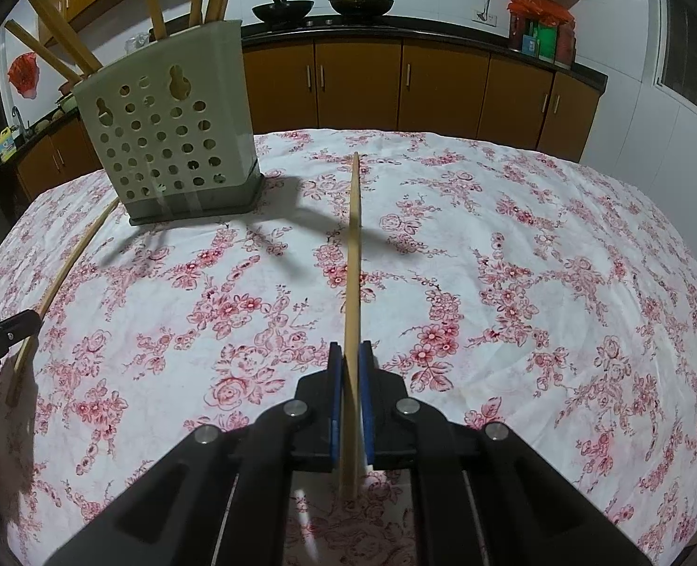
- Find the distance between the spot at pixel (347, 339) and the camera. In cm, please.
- Roughly 13.5 centimetres from the viewpoint.
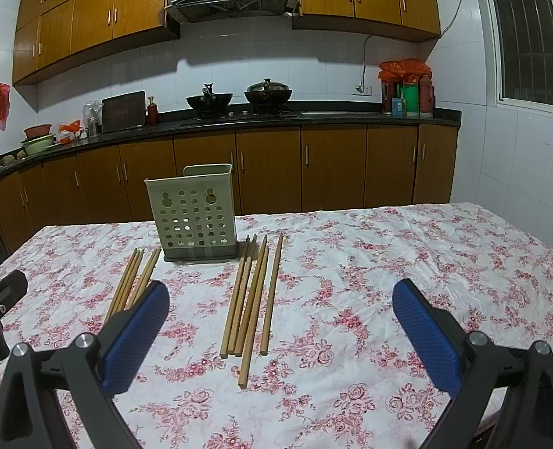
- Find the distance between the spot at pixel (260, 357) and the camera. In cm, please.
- Roughly 26.0 centimetres from the viewpoint.
